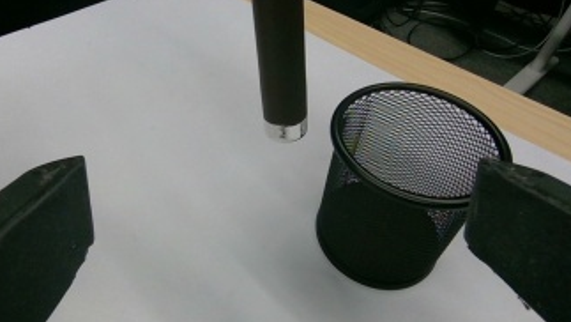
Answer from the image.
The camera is 241 millimetres above the table.
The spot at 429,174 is 53 millimetres above the table.
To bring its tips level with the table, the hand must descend 154 millimetres.
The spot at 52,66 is 0 millimetres above the table.
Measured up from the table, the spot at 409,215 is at 81 millimetres.
